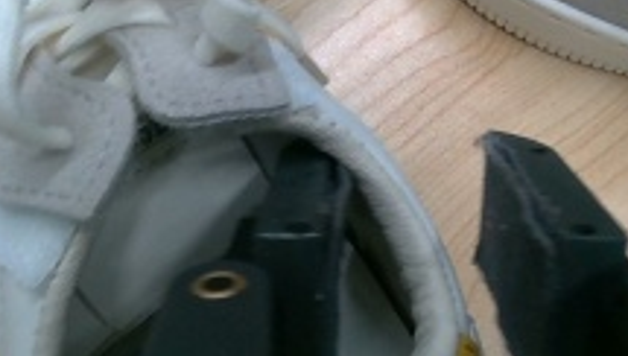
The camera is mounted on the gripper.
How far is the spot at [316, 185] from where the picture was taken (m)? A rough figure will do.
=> 0.08 meters
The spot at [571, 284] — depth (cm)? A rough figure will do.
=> 7 centimeters
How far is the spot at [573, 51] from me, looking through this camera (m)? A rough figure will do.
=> 0.15 meters
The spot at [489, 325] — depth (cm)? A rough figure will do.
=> 14 centimeters
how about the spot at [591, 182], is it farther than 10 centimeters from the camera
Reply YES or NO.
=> YES
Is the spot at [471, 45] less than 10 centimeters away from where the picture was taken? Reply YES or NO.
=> NO
